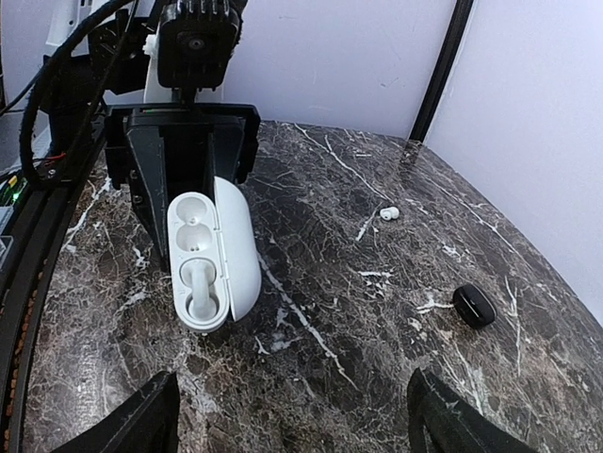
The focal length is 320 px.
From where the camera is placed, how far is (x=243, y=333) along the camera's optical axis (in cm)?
24.2

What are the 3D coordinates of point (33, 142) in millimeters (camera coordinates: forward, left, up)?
(385, 409, 135)

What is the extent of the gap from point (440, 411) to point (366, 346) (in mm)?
193

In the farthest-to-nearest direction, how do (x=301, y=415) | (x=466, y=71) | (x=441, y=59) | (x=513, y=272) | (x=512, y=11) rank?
1. (x=441, y=59)
2. (x=466, y=71)
3. (x=512, y=11)
4. (x=513, y=272)
5. (x=301, y=415)

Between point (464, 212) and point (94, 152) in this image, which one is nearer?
point (94, 152)

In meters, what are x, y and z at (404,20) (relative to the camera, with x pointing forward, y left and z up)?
(0.604, -0.257, 0.472)

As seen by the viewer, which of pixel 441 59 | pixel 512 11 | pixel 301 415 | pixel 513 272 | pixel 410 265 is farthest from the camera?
pixel 441 59

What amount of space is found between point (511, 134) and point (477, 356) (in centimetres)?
50.0

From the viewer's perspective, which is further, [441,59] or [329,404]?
[441,59]

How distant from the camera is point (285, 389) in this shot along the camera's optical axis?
21.1 cm

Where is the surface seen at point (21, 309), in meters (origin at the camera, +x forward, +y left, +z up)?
(0.196, 0.224, -0.067)

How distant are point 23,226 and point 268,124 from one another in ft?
1.54

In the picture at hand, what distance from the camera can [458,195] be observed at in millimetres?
555

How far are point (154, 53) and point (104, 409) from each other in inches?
8.65

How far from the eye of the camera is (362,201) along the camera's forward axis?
17.63 inches

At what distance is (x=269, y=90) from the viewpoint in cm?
63.7

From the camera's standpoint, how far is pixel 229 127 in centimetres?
18.3

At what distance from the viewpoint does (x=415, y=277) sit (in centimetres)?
34.1

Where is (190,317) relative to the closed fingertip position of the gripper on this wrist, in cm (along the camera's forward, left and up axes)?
(3.3, 4.3, 1.4)

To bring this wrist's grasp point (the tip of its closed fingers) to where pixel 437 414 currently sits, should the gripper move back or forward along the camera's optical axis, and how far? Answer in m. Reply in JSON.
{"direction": "back", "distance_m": 0.022}

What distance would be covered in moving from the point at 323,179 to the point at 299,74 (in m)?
0.30

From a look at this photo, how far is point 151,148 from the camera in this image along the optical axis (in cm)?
16.0

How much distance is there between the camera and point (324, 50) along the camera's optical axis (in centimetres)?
61.3

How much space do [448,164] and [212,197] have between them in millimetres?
714

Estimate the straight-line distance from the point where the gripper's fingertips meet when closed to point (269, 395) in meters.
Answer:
0.13

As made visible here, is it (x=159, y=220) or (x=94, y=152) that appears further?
(x=94, y=152)

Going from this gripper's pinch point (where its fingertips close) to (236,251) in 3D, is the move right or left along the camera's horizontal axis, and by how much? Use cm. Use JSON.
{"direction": "left", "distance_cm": 2.3}
